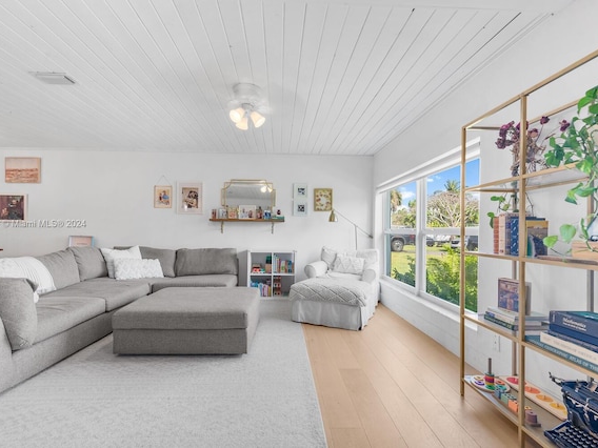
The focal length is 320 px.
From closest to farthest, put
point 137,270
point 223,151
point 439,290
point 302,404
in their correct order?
point 302,404 → point 439,290 → point 137,270 → point 223,151

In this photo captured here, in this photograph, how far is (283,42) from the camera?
2.16 metres

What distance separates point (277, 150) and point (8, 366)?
13.4ft

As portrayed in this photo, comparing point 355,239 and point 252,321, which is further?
point 355,239

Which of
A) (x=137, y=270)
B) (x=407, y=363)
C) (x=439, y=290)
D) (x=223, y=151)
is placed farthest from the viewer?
(x=223, y=151)

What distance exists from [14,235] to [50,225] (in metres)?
0.56

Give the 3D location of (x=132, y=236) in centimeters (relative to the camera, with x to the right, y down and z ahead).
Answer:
(-272, 20, 519)

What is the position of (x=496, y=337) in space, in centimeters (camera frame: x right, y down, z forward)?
(139, 80, 233)

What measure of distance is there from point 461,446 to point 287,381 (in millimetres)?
1100

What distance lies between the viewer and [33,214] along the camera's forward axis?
5.07 metres

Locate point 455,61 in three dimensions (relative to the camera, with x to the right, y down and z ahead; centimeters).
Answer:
(116, -121, 244)

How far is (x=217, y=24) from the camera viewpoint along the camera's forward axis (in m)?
1.98

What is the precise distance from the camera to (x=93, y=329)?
293 cm

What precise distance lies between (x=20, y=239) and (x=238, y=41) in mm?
5185

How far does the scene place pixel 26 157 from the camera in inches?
199

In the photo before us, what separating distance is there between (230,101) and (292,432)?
281cm

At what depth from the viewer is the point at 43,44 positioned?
2.20 meters

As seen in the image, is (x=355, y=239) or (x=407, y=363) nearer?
(x=407, y=363)

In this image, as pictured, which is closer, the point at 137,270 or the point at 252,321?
the point at 252,321

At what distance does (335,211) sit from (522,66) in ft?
11.4

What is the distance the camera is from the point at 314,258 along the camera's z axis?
5416 millimetres

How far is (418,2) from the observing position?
178 cm

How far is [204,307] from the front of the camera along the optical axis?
273 cm
